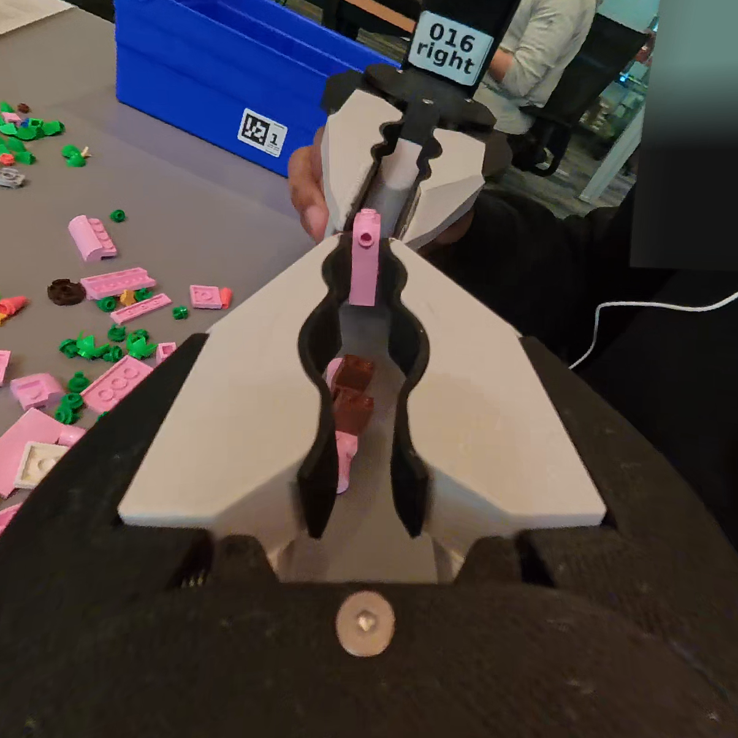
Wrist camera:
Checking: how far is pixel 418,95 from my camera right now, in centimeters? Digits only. 22.1
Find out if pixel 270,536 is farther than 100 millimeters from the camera no
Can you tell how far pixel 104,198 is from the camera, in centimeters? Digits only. 31.4
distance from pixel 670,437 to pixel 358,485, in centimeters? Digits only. 15.8
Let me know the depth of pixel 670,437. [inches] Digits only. 10.1
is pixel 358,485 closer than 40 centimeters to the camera yes
